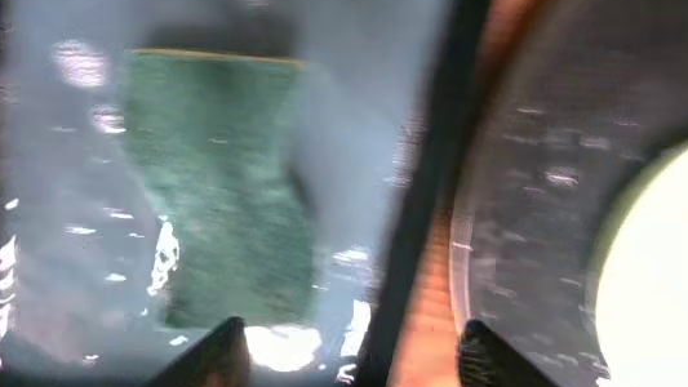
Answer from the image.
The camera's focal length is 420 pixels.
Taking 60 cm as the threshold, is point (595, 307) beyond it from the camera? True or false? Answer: false
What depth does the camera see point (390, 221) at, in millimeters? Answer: about 210 mm
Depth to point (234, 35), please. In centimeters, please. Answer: about 17.3 cm
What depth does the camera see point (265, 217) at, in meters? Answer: about 0.197 m
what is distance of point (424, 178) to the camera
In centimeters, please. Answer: about 19.9 cm
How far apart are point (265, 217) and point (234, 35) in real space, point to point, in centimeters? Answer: about 8.0 cm
